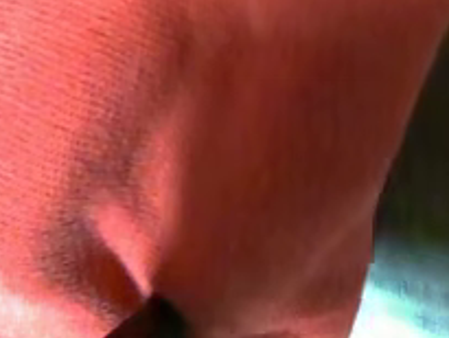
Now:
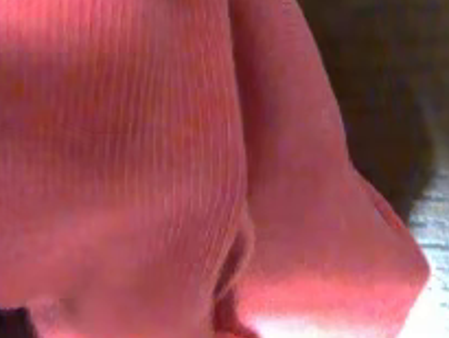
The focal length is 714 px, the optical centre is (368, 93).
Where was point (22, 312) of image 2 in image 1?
on the gripper
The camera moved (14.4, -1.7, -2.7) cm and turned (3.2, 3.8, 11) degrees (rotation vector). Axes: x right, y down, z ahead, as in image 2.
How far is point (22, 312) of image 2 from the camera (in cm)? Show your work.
Same point in image 1: it moves with the camera, so can't triangulate
Estimated depth ≈ 9.4 cm
